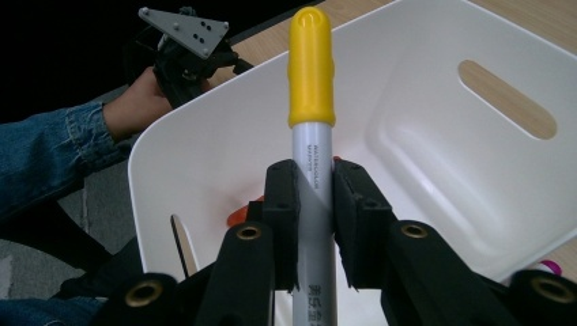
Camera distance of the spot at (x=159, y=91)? About 13.7 in.
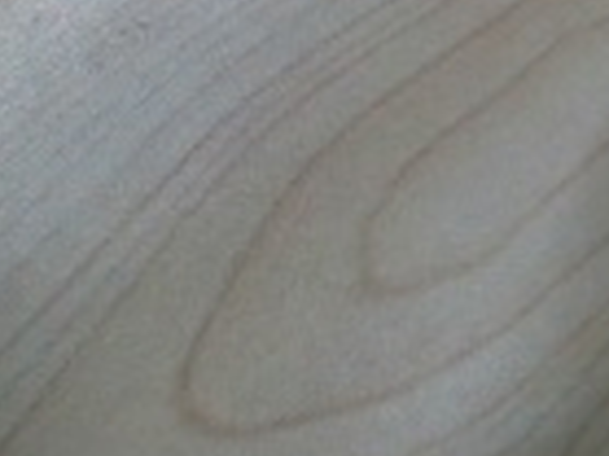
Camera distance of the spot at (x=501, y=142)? About 4.1 in.
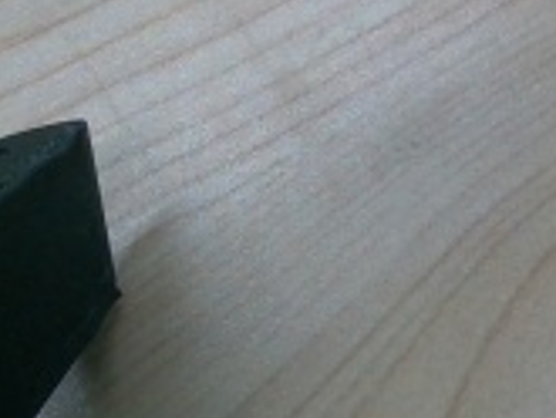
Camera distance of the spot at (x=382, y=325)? About 3.8 in.
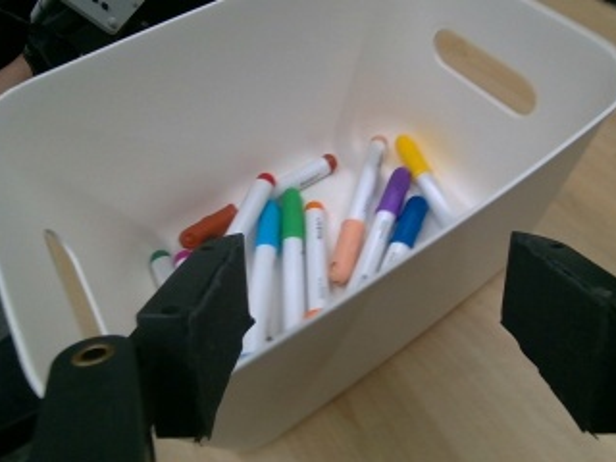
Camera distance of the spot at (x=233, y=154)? About 11.8 in.
